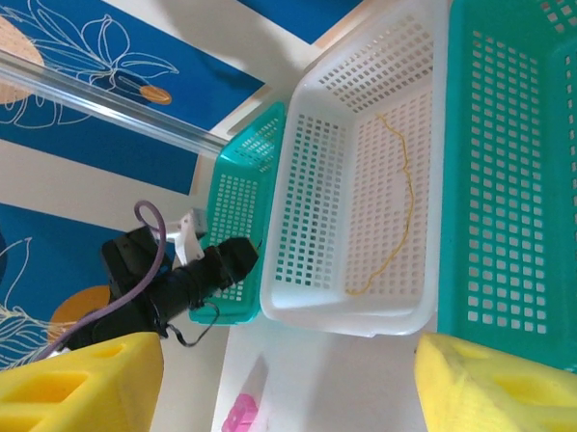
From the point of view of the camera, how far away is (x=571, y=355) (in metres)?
0.28

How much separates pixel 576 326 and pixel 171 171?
0.72 m

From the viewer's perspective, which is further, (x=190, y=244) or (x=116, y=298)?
(x=190, y=244)

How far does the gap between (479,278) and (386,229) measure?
0.20 m

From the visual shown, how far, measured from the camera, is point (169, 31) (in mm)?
531

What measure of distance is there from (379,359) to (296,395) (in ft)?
0.56

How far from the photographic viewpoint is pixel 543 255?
1.005 ft

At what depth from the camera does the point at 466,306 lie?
26.9 centimetres

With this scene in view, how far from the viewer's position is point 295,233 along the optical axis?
1.711 ft

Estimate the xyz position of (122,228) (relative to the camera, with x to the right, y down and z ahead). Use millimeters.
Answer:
(-327, 24, 738)

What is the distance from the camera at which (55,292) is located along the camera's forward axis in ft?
2.17

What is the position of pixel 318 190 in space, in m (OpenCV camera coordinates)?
(0.043, -0.037, 0.545)

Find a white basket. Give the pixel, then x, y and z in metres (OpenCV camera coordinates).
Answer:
(363,317), at (0.066, 0.089, 0.334)

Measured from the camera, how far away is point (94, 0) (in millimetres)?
495

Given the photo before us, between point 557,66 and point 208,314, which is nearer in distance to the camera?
point 557,66

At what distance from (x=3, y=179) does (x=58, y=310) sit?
245 millimetres

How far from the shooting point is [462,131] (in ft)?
0.99

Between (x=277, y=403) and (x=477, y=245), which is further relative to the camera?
(x=277, y=403)
